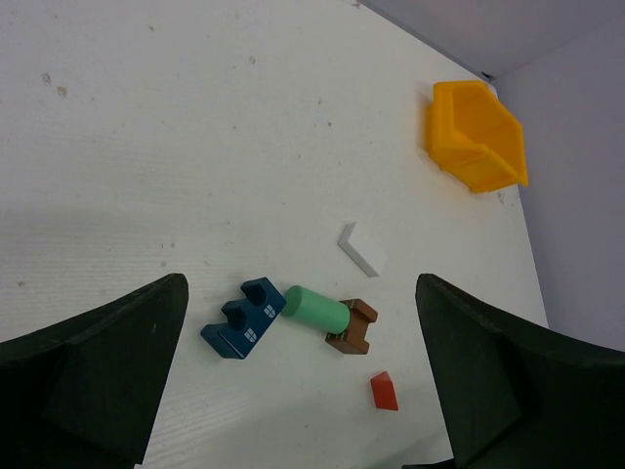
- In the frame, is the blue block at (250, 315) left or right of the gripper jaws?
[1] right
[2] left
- 2
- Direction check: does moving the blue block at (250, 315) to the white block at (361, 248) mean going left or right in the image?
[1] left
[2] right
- 2
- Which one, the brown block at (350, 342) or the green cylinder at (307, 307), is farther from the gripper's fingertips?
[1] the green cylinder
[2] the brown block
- 2
